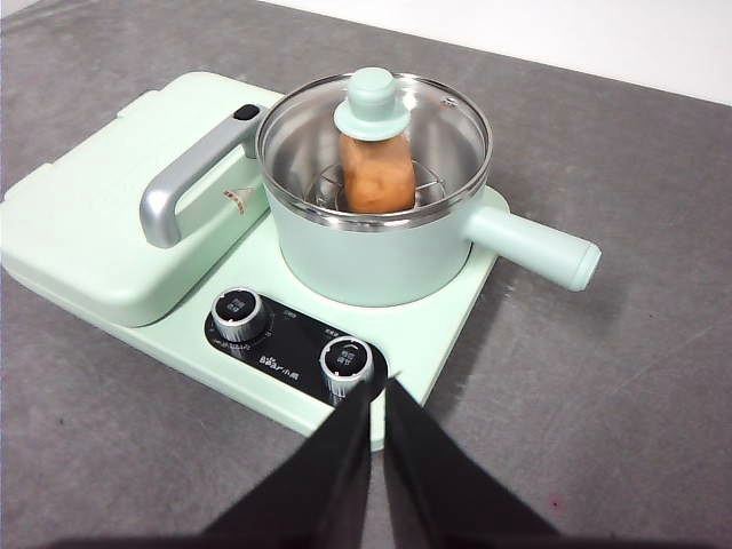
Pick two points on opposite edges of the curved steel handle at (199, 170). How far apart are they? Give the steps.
True size ≈ 13.1 cm
Opposite edges: (145, 234), (257, 105)
Size in the image = √((257 − 145)² + (234 − 105)²) = 171 px
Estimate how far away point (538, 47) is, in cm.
67.5
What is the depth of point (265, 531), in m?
0.067
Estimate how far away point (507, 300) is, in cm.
43.7
